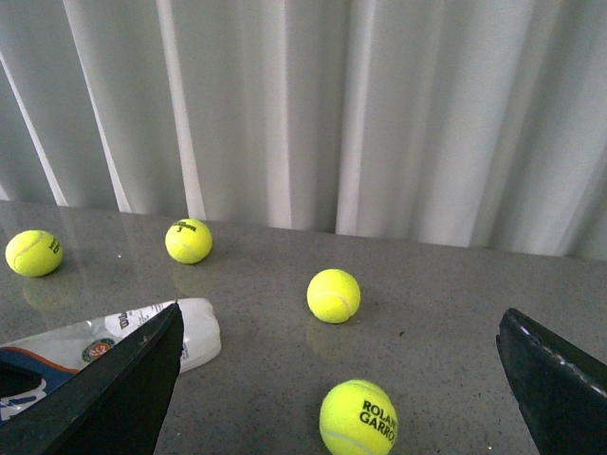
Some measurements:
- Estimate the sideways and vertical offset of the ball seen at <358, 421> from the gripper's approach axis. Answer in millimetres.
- right: 38 millimetres and down: 225 millimetres
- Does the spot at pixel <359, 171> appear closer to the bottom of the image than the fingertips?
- no
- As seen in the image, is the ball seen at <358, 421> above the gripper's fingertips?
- no
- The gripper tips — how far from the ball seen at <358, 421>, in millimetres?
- 256 millimetres
